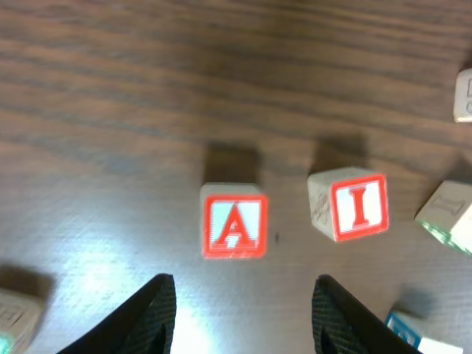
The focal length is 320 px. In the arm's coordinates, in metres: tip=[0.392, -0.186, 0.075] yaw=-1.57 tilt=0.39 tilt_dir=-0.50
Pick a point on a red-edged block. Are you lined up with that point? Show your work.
Red-edged block: at (235, 211)
Spot straight below the gripper: (216, 237)
Gap right in the image: about 0.008 m
Gap up in the image: about 0.012 m
Image right, in the arm's axes = (cos(yaw), sin(yaw)) = (cos(-1.57), sin(-1.57)) = (0.001, -1.000)
Image up, in the arm's axes = (-sin(yaw), cos(yaw)) = (1.000, 0.001)
Move = gap right * image right + gap up * image up = 0.008 * (0.001, -1.000) + 0.012 * (1.000, 0.001) = (0.012, -0.008) m
Goal = tip + move = (0.392, -0.186) + (0.012, -0.008) = (0.404, -0.194) m
Length of the move = sqrt(0.012^2 + (-0.008)^2) = 0.014 m
Lined up (within 0.02 m)? 0.014 < 0.02, so yes
